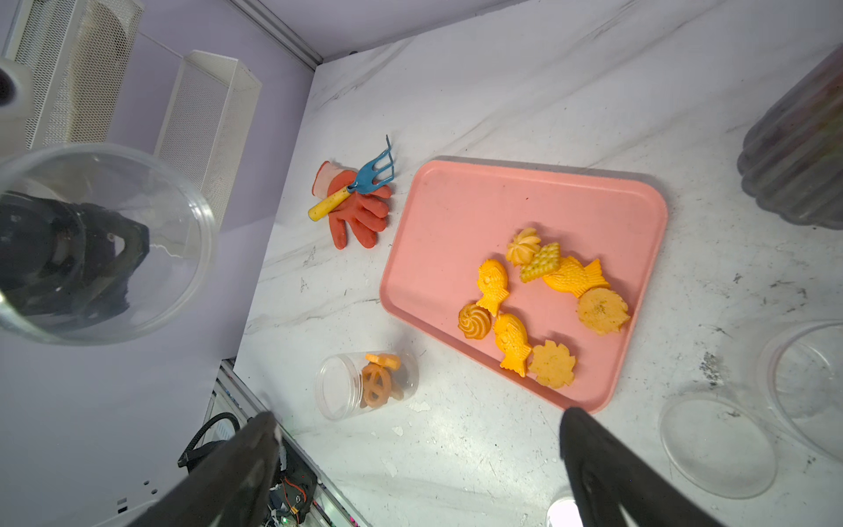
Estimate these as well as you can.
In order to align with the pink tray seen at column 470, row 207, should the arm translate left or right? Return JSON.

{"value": "right"}

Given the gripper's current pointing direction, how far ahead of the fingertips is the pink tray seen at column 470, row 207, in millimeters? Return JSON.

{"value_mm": 323}

